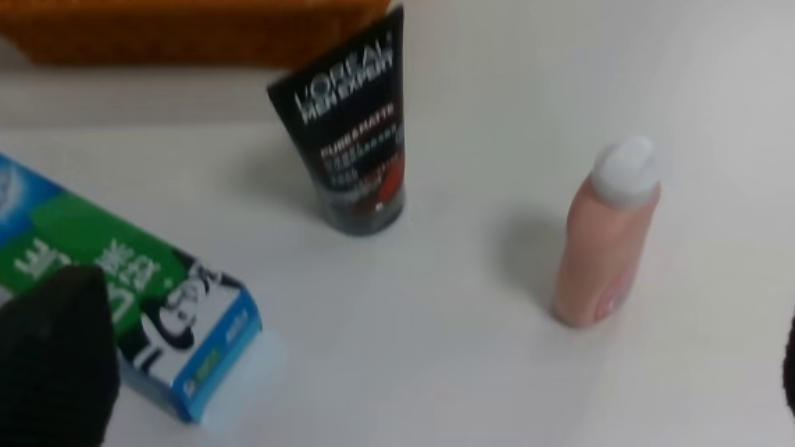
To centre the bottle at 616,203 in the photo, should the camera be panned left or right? right
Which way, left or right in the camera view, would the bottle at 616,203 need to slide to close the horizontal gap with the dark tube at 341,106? left
